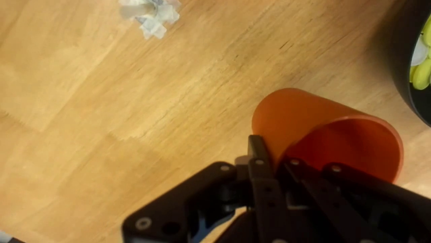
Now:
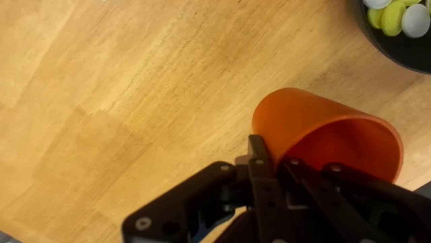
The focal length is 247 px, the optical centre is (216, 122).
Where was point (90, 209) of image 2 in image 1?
[111, 222]
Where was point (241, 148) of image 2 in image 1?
hidden
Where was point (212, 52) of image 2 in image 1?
[249, 91]
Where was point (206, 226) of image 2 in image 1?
on the gripper
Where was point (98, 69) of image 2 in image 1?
[133, 101]
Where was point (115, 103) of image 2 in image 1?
[147, 132]
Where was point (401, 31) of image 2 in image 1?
[428, 85]
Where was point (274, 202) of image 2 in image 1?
on the gripper
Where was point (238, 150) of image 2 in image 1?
hidden
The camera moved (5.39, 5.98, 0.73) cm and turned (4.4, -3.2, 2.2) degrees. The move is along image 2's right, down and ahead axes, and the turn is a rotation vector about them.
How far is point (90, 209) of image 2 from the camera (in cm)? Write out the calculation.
Match in image 1: (111, 222)
Lens distortion: small
With the camera's turn undone = (111, 222) rotated by (-4.4, 3.2, -2.2) degrees = (128, 246)
Shift in x = 128 − 90 = 38 px
Pixels from centre = 128 − 216 = -88 px
Depth = (focal length × move right − pixels from centre × move ahead) ÷ shift = (247 × 5.39 − (-88) × 0.73) ÷ 38 = (1331.33 − (-64.24)) ÷ 38 = 1395.57 ÷ 38 = 36.7 cm
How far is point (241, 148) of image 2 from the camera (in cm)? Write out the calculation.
Match in image 1: hidden, so can't triangulate
Depth by eye ≈ 31.5 cm
